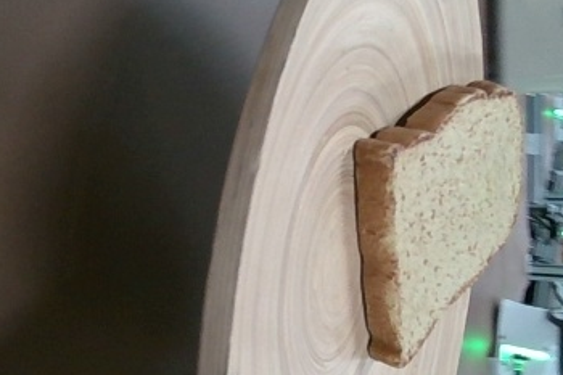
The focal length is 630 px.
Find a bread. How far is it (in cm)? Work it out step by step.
Position in the image: (438, 179)
Opposite edges: (438, 92), (438, 321)
Size in pixels = 321 − 92 = 229 px
Physical size ≈ 11.3 cm
Depth = focal length × physical size ÷ size in pixels = 630 × 11.3 ÷ 229 = 31.1 cm
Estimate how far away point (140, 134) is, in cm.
24.3
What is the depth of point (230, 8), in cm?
30.5
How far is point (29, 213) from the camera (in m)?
0.20
